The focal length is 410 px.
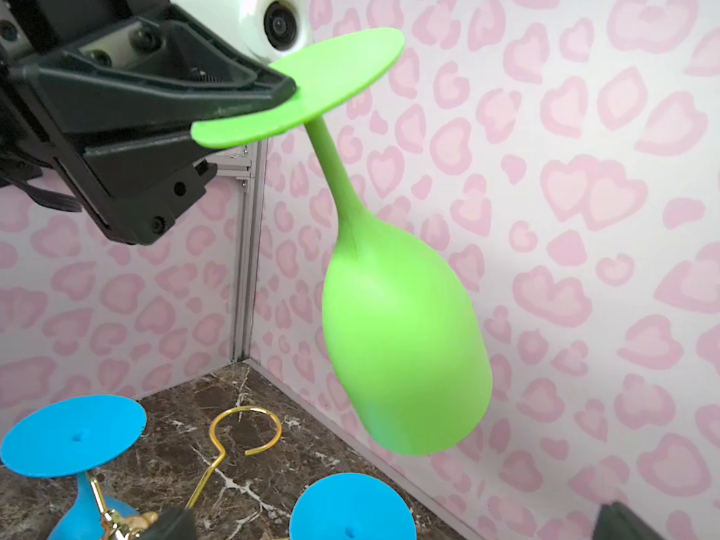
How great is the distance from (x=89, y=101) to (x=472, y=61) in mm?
521

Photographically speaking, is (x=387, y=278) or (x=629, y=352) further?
(x=629, y=352)

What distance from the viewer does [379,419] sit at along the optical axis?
0.196m

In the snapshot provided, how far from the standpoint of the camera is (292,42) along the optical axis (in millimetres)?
234

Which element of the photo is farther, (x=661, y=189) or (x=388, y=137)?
(x=388, y=137)

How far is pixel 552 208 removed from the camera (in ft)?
1.663

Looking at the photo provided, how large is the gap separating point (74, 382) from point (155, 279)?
0.679 feet

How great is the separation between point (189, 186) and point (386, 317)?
118mm

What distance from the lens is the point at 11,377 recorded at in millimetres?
673

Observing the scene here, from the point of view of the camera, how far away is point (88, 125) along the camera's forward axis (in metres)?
0.151

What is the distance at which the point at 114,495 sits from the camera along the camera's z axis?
58.2cm

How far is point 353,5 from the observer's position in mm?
670

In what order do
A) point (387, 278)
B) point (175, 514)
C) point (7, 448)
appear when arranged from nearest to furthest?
point (175, 514) < point (387, 278) < point (7, 448)

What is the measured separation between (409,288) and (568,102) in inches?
17.03

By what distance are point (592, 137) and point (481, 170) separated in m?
0.141

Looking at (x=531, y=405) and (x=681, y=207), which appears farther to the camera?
(x=531, y=405)

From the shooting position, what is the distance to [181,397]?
0.784 meters

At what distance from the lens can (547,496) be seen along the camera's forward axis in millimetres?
542

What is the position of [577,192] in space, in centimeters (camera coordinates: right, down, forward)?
(26.8, -8.8, 48.7)

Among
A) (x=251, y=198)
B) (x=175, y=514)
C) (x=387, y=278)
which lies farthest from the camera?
(x=251, y=198)

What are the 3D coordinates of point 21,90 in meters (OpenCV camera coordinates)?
(-0.111, -0.055, 0.150)

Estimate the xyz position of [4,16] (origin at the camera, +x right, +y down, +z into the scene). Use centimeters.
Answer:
(-11.5, -7.7, 15.0)

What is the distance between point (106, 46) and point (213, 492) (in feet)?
1.982
